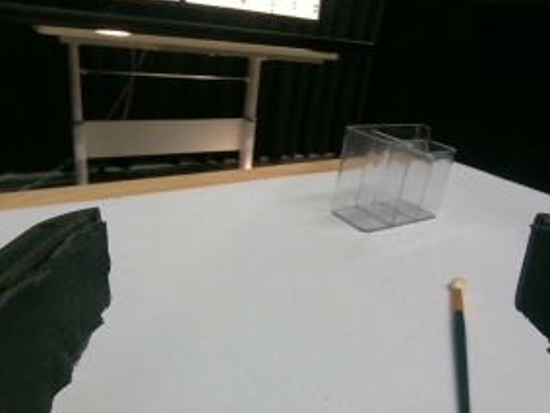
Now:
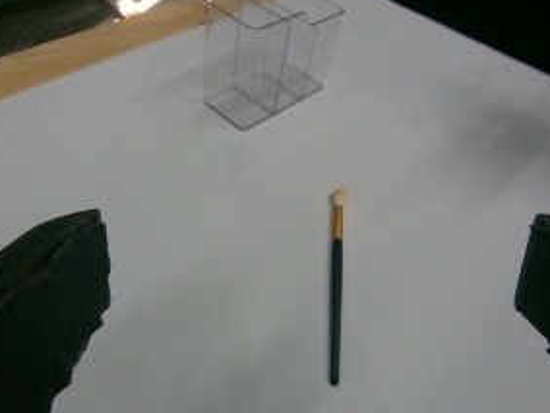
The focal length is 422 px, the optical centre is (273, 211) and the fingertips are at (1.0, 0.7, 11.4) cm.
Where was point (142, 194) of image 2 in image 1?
[271, 258]
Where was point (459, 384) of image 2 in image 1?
out of view
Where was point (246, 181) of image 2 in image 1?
[367, 263]
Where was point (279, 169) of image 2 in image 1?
[398, 260]
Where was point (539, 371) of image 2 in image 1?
out of view
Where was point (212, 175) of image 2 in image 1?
[335, 255]
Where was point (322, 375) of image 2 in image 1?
out of view
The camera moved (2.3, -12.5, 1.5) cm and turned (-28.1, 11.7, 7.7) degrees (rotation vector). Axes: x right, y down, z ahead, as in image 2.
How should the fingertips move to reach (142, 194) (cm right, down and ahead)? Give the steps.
Same point in image 1: (271, 258)
Lens distortion: small
With the camera's turn undone = (271, 258) rotated by (28.1, -11.7, -7.7) degrees = (171, 47)
Disparity in y = 47 - 194 = -147 px
Pixels from centre = 47 - 211 = -164 px
Depth = (focal length * move down - pixels from centre * move ahead) / disparity = (422 * (-12.5) - (-164) * 1.5) / (-147) = (-5275 - (-246)) / (-147) = -5029 / (-147) = 34.2 cm
Right of the camera = (x - centre x) * depth / focal length = (142 - 273) * 34.2 / 422 = -10.6 cm
Down from the camera = (y - centre y) * depth / focal length = (194 - 211) * 34.2 / 422 = -1.4 cm
From the fingertips = (right, down, depth) - fingertips = (-10.6, -1.4, 34.2) - (1.0, 0.7, 11.4) = (-11.6, -2.1, 22.8) cm
Is that point where the fingertips would close? no
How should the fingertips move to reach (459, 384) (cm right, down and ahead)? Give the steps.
Same point in image 1: out of view, so can't triangulate
Depth by eye ~ 27.0 cm
Right of the camera ~ 12.1 cm
Down from the camera ~ 11.2 cm
From the fingertips = (right, down, depth) - fingertips = (12.1, 11.2, 27.0) - (1.0, 0.7, 11.4) = (11.1, 10.5, 15.6) cm
Is that point where the fingertips would close? no
